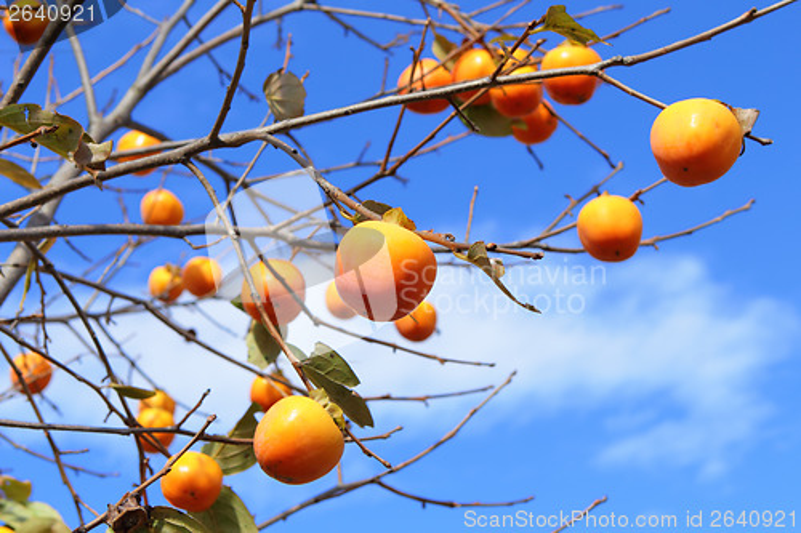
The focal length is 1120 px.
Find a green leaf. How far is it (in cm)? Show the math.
Position in the image: (491, 269)
Edge pixels: (470, 247), (532, 311)
Size in pixels = √((532 − 470)² + (311 − 247)²) = 89 px
Real size ≈ 6.1 cm
Distance from the camera = focal length × real size ÷ size in pixels = 1120 × 6.1 ÷ 89 = 76.8 cm
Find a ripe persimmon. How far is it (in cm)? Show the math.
Position in the image: (383, 269)
Edge pixels: (338, 247), (428, 292)
Size in pixels = √((428 − 338)² + (292 − 247)²) = 101 px
Real size ≈ 6.9 cm
Distance from the camera = focal length × real size ÷ size in pixels = 1120 × 6.9 ÷ 101 = 76.5 cm
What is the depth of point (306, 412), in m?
0.790
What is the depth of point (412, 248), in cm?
75.9
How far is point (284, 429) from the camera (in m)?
0.787
